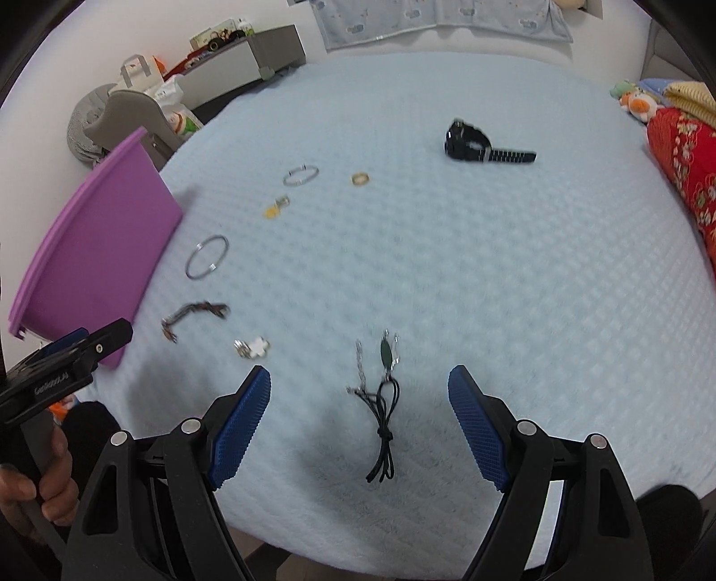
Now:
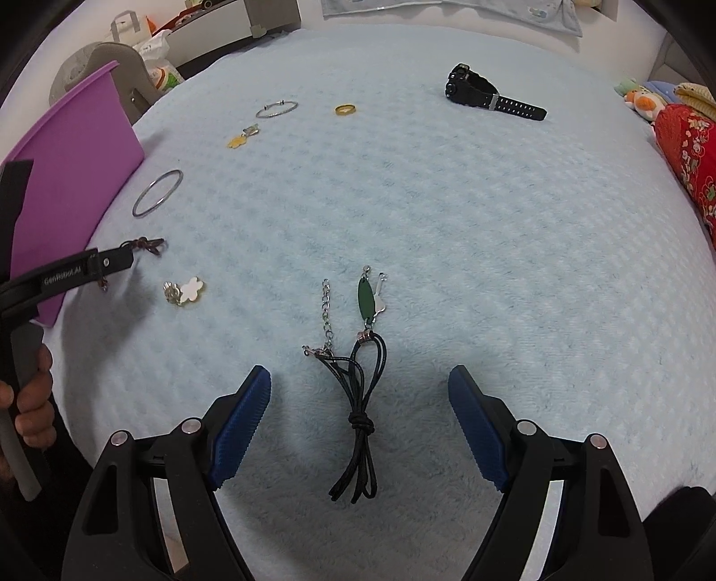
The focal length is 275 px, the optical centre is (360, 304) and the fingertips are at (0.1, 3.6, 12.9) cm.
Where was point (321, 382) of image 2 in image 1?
[359, 409]
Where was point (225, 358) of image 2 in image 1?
[292, 396]
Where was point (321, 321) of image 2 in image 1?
[356, 369]
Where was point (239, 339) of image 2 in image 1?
[300, 383]
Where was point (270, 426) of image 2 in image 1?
[325, 438]
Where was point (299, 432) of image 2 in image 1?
[345, 442]
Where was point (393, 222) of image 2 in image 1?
[403, 292]
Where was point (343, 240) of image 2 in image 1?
[368, 309]
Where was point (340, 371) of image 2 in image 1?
[371, 401]
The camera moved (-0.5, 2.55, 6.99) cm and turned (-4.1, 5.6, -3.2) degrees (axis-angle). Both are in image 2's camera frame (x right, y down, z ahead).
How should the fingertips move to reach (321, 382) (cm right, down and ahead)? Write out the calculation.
In image 1: (359, 409)
Lens distortion: small
With the camera's turn undone = (359, 409) rotated by (4.1, -5.6, 3.2) degrees = (327, 387)
Disparity in x = 327 - 321 = 6 px, too small to triangulate
Depth ~ 12.5 cm
Right of the camera ~ -1.8 cm
Down from the camera ~ 3.7 cm
From the fingertips = (right, down, depth) - fingertips = (-1.8, 3.7, 12.5) - (0.1, 3.6, 12.9) = (-1.9, 0.1, -0.4) cm
Would closing now pinch that exact spot? yes
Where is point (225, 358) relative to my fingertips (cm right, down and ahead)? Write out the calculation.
In image 1: (292, 396)
Lens distortion: too large to triangulate
Depth ~ 13.4 cm
Right of the camera ~ -7.3 cm
Down from the camera ~ 2.9 cm
From the fingertips = (right, down, depth) - fingertips = (-7.3, 2.9, 13.4) - (0.1, 3.6, 12.9) = (-7.4, -0.7, 0.5) cm
Would closing now pinch that exact spot? no
